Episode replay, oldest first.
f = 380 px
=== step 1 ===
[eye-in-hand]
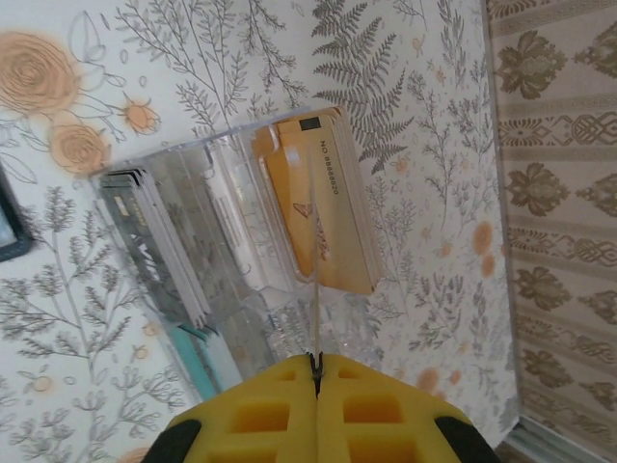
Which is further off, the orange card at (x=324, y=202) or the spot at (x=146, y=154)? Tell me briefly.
The spot at (x=146, y=154).
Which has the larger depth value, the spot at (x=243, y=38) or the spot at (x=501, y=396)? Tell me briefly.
My answer is the spot at (x=501, y=396).
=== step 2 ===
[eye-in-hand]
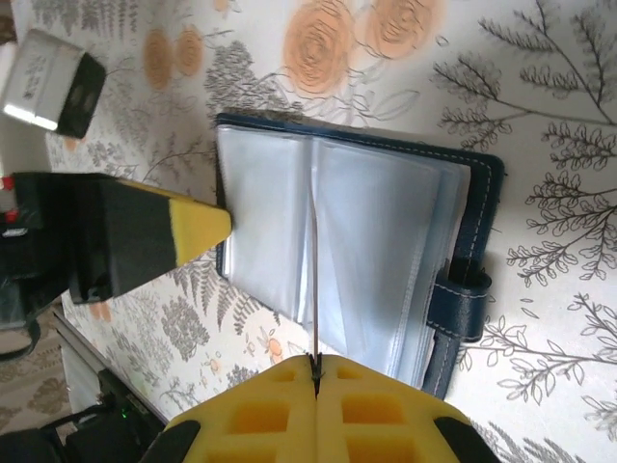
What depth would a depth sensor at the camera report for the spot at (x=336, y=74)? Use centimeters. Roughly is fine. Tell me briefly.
Depth: 16 cm.
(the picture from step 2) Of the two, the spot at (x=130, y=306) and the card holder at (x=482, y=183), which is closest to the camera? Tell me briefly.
The card holder at (x=482, y=183) is closer.
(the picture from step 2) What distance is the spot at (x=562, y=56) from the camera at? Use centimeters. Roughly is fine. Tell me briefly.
Looks like 11 cm.
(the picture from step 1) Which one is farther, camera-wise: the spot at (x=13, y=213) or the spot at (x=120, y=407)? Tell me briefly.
The spot at (x=120, y=407), by depth.
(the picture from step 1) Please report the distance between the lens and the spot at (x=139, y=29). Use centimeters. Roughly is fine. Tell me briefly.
Close to 22 cm.
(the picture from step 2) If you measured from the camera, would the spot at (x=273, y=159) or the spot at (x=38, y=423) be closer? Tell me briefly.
The closer one is the spot at (x=273, y=159).
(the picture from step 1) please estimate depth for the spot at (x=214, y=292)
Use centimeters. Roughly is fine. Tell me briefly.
The depth is 22 cm.
